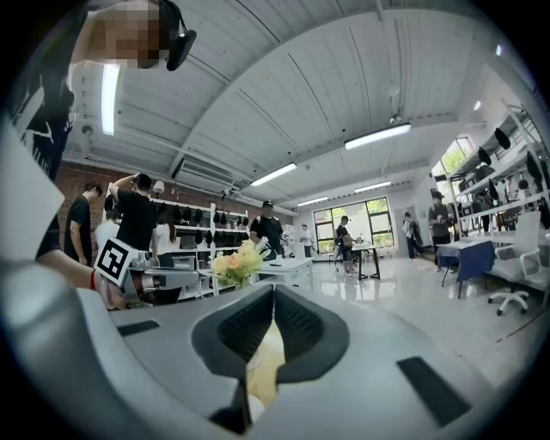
[INFO] depth reading for the spot at <221, 275>: 0.31 metres
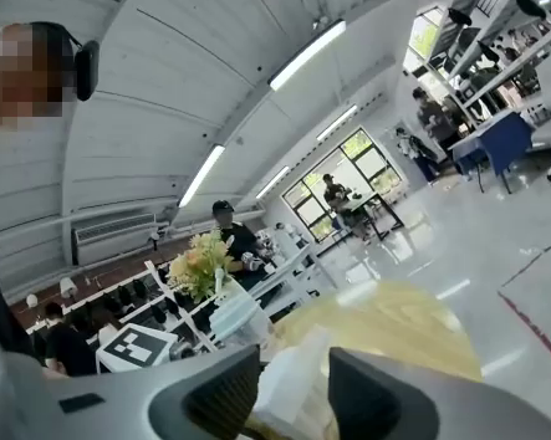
[INFO] depth reading for the spot at <327, 112>: 3.89 metres
